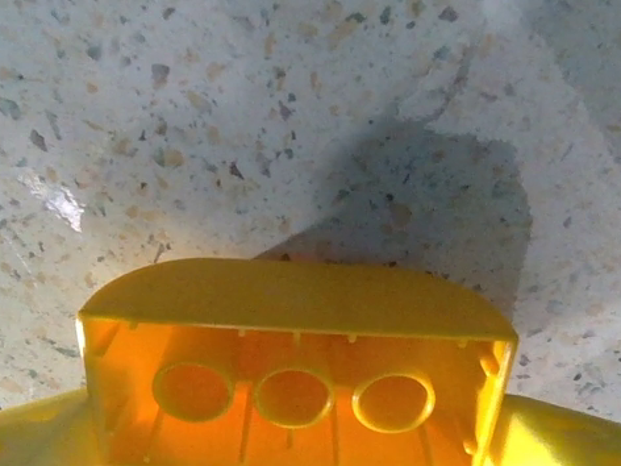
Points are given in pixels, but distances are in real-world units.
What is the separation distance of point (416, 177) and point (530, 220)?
0.02 metres

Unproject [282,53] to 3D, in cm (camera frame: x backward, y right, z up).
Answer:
(-8.0, -0.4, 2.8)

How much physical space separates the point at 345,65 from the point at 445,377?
0.175 ft

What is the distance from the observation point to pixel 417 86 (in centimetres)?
8.2

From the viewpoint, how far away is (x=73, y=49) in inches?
3.12

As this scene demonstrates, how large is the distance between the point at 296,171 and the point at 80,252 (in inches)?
1.71

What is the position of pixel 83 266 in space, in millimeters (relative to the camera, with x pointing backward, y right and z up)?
(-96, -43, -6)

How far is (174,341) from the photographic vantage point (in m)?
0.08

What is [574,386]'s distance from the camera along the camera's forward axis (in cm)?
10.7

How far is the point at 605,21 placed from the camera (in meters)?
0.08

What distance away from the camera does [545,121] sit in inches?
3.32

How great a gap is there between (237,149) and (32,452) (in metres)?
0.05

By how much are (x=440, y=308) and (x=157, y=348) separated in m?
0.05

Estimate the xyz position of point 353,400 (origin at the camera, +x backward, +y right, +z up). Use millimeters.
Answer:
(-82, 7, -27)

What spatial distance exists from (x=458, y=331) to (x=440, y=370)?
0.044 feet

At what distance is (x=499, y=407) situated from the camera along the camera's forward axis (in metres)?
0.08

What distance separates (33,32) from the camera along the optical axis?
78mm

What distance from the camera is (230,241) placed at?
0.09m

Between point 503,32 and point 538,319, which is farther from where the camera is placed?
point 538,319

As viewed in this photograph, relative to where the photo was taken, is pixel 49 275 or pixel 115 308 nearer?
pixel 115 308
